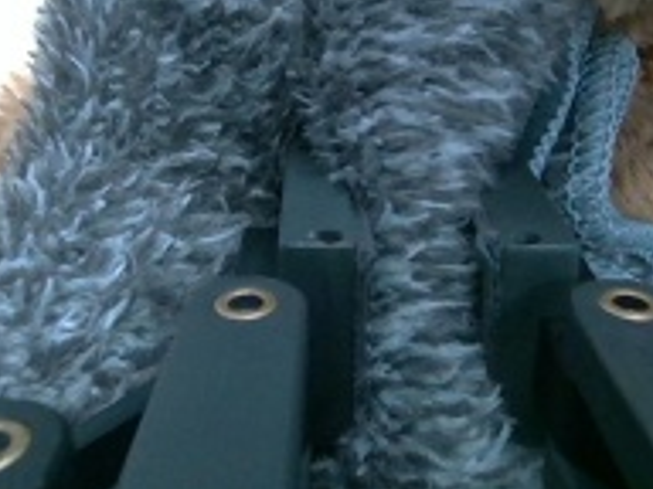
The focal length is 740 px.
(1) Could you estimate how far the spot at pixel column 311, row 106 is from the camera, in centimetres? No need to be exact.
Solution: The camera is 10 cm from the spot at pixel column 311, row 106.
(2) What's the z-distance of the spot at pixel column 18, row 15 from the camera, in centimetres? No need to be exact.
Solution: The spot at pixel column 18, row 15 sits about 25 cm away.
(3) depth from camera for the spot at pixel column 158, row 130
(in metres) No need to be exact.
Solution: Somewhere near 0.10 m.
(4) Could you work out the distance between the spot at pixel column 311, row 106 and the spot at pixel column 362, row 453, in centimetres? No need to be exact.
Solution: Approximately 4 cm.
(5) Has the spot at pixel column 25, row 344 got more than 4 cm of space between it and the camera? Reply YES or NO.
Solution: YES
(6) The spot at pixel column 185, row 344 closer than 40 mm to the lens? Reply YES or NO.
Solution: NO
